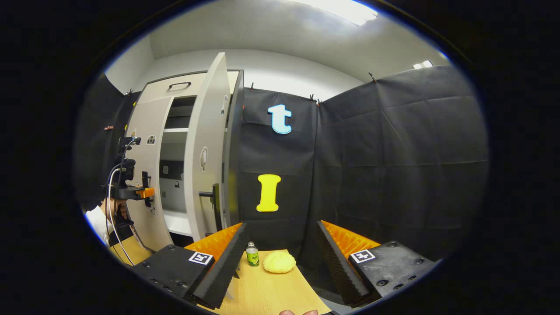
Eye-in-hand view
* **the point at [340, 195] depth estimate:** 30.9 in
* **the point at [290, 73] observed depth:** 56.6 in
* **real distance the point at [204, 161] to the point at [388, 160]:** 29.3 in
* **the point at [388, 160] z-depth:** 21.5 in
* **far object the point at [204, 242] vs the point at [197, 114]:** The point at [197, 114]
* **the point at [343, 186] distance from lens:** 30.8 in
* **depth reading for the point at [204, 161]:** 8.9 in
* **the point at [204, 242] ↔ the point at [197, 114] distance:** 7.6 in
